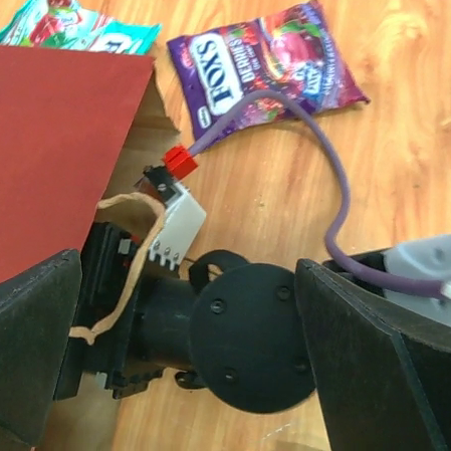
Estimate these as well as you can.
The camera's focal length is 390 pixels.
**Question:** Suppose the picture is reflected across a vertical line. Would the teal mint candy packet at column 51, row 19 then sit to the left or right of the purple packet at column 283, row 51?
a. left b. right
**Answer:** b. right

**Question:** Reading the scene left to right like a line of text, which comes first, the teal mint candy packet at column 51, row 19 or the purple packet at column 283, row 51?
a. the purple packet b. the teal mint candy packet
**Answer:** b. the teal mint candy packet

